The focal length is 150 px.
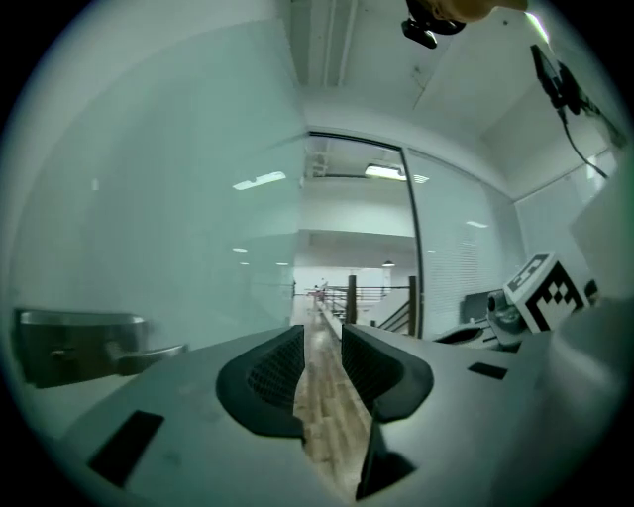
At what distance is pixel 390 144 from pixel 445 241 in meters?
0.97

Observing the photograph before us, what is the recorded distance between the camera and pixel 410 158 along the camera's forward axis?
3.604 feet

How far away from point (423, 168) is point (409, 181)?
0.907 ft

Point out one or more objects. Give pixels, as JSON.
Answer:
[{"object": "handle", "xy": [89, 343]}]

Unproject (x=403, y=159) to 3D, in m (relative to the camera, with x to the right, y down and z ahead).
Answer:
(0.735, -0.821, 1.091)

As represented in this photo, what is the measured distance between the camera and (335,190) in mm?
2969

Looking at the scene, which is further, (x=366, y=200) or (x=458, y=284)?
(x=366, y=200)

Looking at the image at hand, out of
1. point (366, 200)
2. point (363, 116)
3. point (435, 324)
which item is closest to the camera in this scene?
point (435, 324)

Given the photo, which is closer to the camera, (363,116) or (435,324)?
(435,324)

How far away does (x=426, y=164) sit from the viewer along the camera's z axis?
1103mm

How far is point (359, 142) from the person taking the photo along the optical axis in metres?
1.08

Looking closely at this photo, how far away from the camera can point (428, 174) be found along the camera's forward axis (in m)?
1.08

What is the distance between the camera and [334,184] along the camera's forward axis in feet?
9.79

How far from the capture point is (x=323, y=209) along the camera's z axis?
2.90 m

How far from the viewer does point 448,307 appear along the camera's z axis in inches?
34.94

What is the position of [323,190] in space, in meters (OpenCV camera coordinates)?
(0.071, -1.293, 2.954)

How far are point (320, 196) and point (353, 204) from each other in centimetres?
68.7

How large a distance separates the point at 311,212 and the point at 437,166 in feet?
7.20
